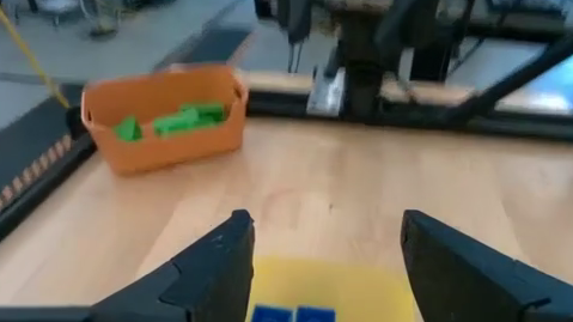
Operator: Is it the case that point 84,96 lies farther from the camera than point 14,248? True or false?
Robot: true
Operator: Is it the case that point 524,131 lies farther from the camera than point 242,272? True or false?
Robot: true
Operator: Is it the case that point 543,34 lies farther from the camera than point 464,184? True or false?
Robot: true
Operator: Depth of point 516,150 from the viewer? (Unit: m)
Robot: about 0.540 m
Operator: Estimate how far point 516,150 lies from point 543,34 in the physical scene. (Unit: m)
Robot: about 0.430 m
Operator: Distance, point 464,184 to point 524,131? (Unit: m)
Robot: about 0.161 m
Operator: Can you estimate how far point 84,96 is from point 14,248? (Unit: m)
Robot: about 0.205 m
